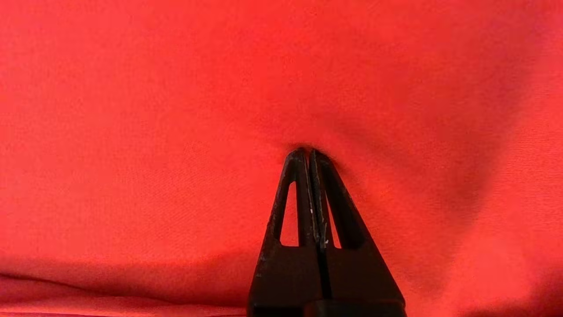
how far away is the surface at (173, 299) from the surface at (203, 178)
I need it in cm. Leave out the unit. 7.7
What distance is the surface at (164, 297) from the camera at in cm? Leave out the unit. 15.9
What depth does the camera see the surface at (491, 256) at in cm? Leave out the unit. 14.1
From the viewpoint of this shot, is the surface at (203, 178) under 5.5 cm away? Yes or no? no
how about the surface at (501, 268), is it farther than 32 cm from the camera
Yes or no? no
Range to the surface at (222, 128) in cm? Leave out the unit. 12.4
